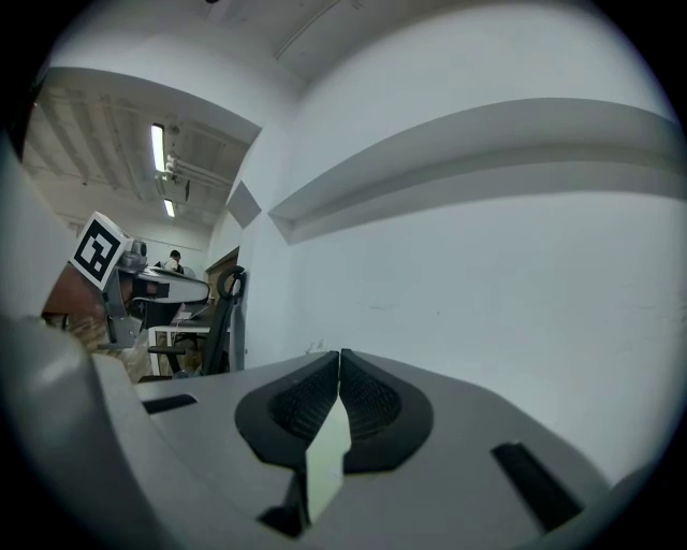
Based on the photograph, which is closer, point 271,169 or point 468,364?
point 468,364

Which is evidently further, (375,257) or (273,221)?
(273,221)

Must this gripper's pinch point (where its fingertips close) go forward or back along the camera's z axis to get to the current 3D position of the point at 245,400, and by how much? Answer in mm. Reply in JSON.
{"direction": "back", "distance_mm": 62}

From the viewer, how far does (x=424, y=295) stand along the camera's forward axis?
400mm

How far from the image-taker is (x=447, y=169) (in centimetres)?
39.4

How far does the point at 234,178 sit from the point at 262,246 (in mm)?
2935

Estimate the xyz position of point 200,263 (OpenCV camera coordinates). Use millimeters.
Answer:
(-4571, -251, 4088)

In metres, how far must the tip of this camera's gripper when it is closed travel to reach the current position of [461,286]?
0.374

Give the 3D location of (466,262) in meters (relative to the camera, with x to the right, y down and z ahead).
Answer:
(0.297, -0.022, 0.344)

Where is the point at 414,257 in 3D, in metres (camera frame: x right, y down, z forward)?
(0.195, -0.041, 0.434)

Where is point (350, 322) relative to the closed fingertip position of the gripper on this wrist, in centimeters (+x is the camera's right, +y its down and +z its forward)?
(2.4, 12.1, 43.0)

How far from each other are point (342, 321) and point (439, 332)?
31.6 cm

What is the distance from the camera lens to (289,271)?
0.847 m

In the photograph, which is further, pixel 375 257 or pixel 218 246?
pixel 218 246

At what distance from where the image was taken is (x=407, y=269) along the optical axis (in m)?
0.443

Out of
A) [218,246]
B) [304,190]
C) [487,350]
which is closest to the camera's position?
[487,350]

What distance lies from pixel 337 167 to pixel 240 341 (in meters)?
0.907

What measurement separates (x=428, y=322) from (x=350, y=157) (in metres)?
0.523

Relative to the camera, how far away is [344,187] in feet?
1.945

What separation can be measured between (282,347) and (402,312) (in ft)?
2.180

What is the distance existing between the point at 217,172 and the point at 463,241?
383.7cm

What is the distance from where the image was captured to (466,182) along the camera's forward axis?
35.7 centimetres

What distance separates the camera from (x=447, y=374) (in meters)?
0.323

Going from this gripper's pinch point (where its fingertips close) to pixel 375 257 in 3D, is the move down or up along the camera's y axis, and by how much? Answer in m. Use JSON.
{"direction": "up", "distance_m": 0.100}

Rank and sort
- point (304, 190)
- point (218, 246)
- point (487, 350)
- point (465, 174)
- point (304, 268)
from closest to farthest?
point (487, 350)
point (465, 174)
point (304, 190)
point (304, 268)
point (218, 246)

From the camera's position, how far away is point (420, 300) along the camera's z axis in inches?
15.94

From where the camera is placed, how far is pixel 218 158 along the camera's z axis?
79.32 inches
